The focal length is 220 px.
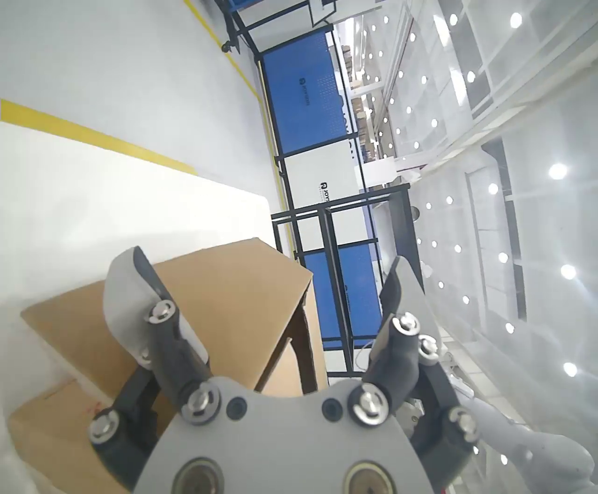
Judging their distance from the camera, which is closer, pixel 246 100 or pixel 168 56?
pixel 168 56

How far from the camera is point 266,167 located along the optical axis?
8.671 feet

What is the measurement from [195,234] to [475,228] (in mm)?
6092

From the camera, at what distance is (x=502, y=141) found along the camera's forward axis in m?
3.690

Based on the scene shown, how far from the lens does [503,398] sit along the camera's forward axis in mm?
4046

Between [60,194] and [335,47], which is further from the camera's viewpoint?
[335,47]

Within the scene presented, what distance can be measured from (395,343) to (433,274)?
262.29 inches

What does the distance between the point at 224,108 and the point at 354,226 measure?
77.94 inches

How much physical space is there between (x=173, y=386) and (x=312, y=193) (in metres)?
3.136

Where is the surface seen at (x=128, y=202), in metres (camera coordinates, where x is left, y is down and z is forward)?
(0.177, -0.054, 0.245)

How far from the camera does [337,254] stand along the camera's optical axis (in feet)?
4.184

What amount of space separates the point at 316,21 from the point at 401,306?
10.743 feet

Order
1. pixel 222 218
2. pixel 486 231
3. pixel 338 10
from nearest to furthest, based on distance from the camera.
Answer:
pixel 222 218, pixel 338 10, pixel 486 231

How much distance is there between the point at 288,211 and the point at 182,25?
64.80 inches

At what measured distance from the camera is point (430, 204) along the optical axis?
5445 millimetres

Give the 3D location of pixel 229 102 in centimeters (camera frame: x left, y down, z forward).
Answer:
(51.5, -134.0, 198.2)

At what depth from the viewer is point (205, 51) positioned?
1.707m

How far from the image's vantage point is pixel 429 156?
4.891m

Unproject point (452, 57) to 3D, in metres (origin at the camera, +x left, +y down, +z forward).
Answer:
(-2.984, -3.462, 3.678)

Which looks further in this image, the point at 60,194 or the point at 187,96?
the point at 187,96

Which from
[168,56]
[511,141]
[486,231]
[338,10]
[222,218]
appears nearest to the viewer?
[222,218]

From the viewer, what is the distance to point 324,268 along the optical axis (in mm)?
3112

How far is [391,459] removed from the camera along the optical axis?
0.047 meters
